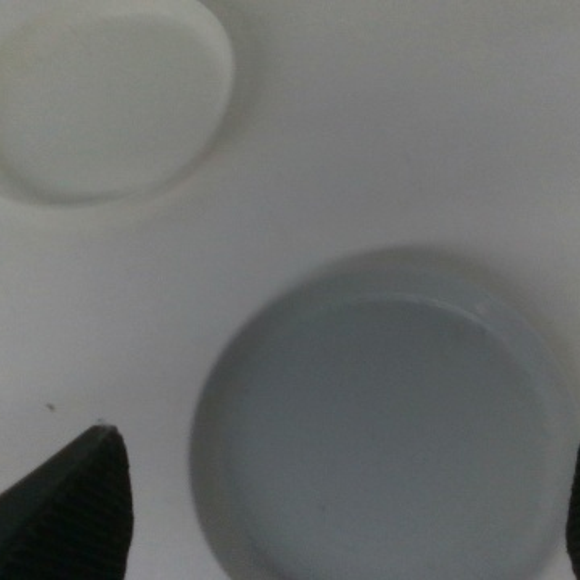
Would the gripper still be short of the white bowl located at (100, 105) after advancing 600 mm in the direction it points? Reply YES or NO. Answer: NO
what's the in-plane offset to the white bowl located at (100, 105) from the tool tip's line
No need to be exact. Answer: Left: 145 mm, up: 18 mm
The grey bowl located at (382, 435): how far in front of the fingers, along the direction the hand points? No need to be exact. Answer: 212 mm
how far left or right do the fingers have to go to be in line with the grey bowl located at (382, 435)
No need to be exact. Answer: Right: 28 mm
